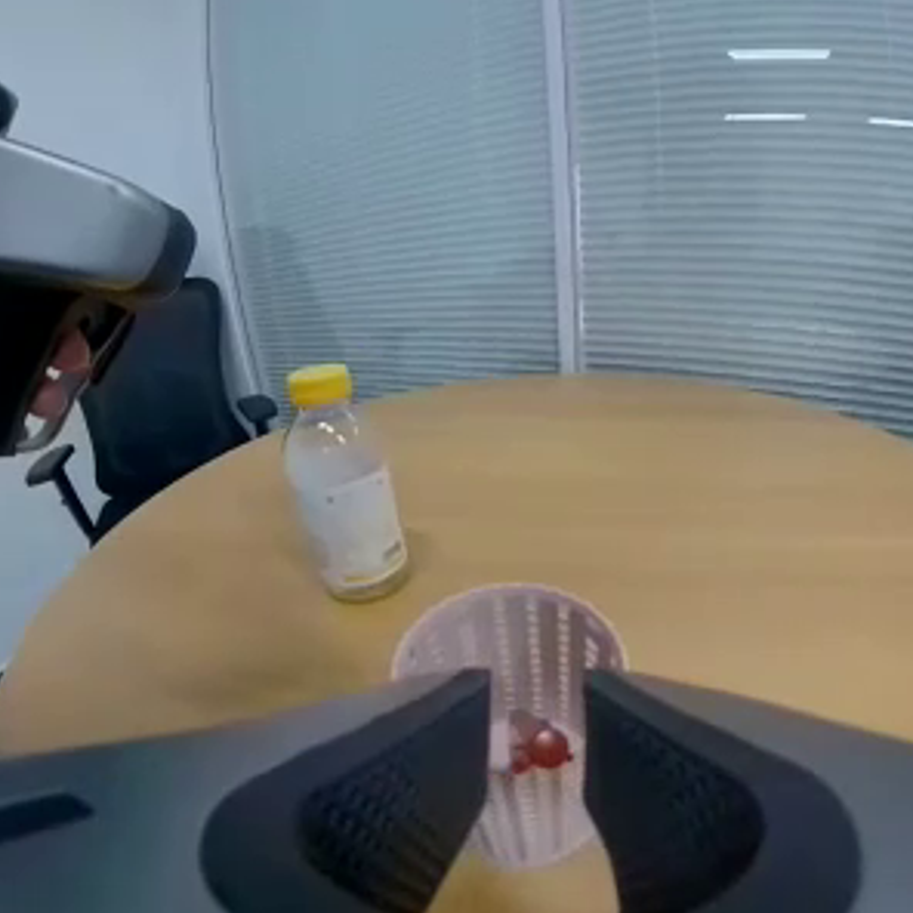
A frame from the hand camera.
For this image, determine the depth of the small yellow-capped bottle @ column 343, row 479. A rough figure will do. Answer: 30 centimeters
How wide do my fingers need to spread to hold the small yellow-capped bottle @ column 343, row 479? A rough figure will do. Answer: 7 centimeters
